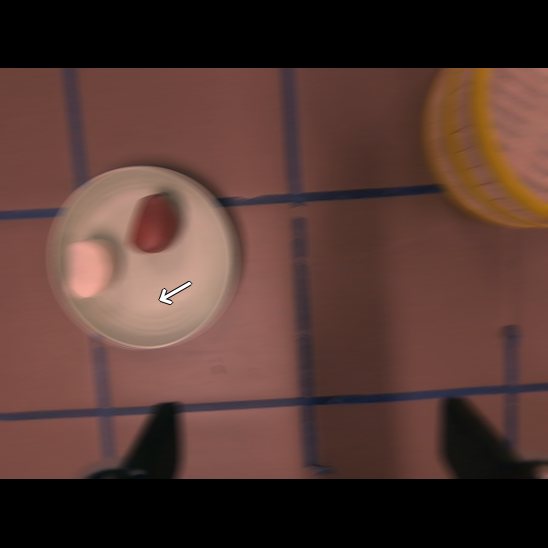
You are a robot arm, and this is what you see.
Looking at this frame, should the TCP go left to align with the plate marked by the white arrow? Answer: Yep.
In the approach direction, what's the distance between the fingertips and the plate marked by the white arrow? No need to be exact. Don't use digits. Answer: Thirty-three centimetres.
